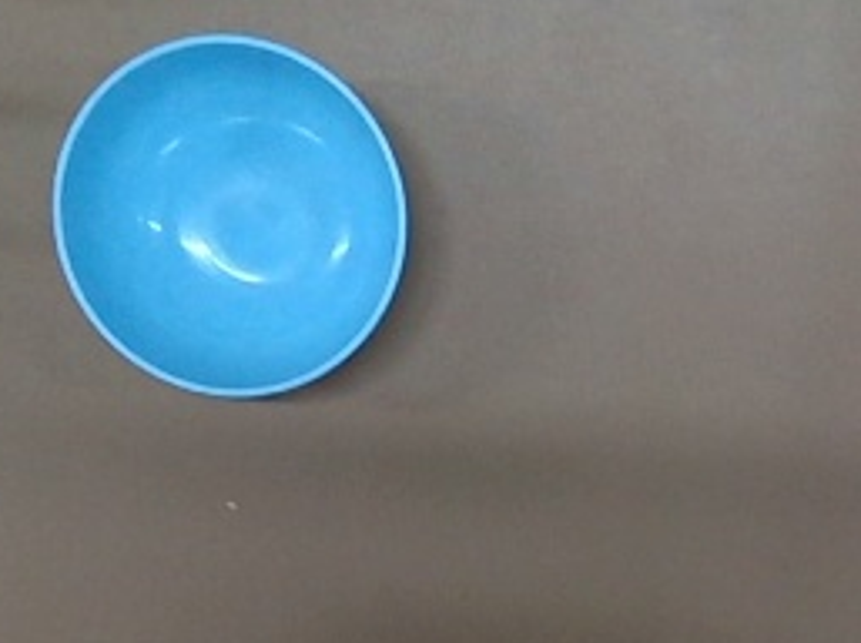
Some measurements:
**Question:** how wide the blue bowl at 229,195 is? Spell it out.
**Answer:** thirteen centimetres

